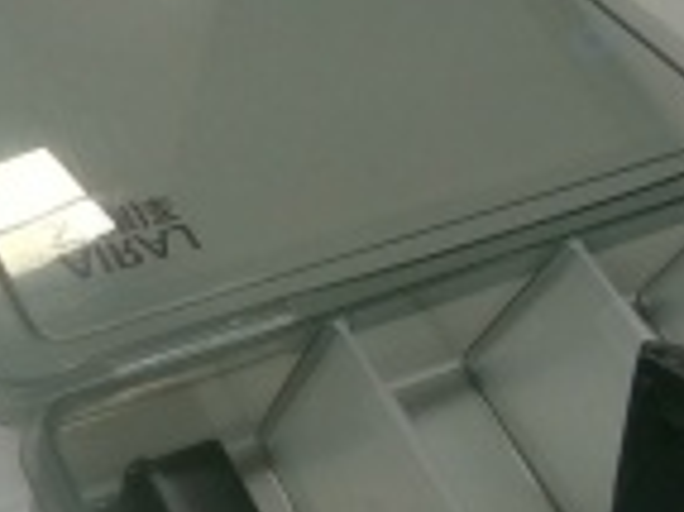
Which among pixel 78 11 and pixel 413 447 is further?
pixel 78 11

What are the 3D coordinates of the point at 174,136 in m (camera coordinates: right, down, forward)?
(-0.036, -0.026, 0.225)

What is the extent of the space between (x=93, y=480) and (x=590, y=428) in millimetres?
87

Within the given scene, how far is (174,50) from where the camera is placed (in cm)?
23.9

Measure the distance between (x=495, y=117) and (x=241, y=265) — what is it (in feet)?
0.267

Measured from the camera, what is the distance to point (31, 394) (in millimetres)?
142

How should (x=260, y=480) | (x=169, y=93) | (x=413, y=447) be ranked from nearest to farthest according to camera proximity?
(x=413, y=447) → (x=260, y=480) → (x=169, y=93)

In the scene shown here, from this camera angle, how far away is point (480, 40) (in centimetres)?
27.5

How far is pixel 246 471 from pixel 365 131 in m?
0.092

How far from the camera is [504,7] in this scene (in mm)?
286

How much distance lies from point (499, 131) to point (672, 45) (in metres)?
0.057

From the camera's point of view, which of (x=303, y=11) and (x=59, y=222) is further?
(x=303, y=11)

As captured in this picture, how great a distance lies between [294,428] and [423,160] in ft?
0.293

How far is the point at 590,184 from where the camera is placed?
237 mm

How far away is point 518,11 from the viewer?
0.938 feet

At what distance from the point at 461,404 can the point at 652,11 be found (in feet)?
0.443

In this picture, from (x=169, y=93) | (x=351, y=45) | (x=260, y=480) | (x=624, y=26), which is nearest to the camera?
(x=260, y=480)

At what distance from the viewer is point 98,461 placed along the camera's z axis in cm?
17.1

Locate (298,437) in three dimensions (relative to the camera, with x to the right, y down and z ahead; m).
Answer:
(-0.007, 0.031, 0.176)

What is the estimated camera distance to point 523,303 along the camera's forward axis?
0.198m

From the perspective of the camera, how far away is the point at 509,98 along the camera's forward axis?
0.871ft

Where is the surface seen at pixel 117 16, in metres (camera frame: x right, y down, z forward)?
(-0.052, -0.055, 0.239)

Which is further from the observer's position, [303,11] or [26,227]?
[303,11]
